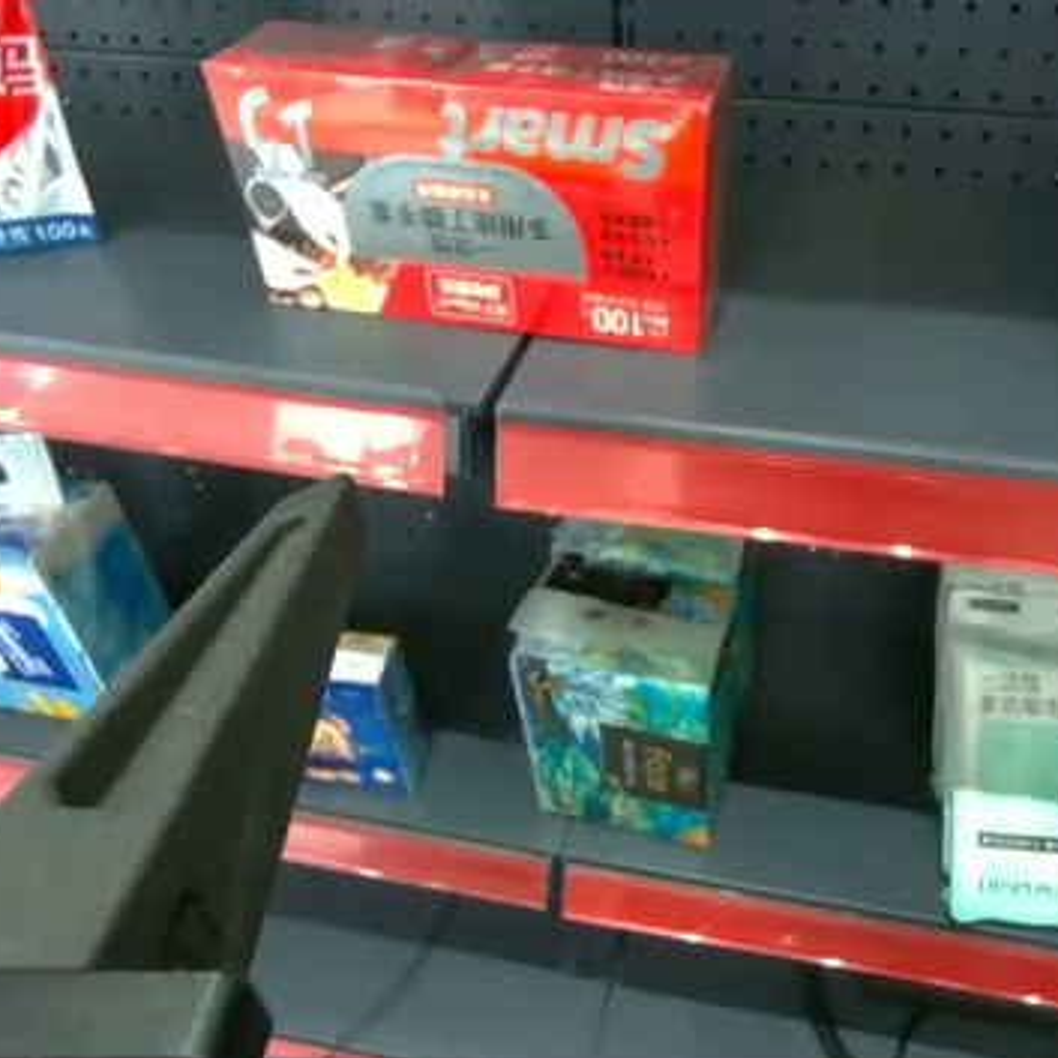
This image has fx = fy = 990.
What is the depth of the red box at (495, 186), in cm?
46.8
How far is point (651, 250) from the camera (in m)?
0.455
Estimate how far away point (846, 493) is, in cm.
43.2
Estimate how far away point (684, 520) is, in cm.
44.3
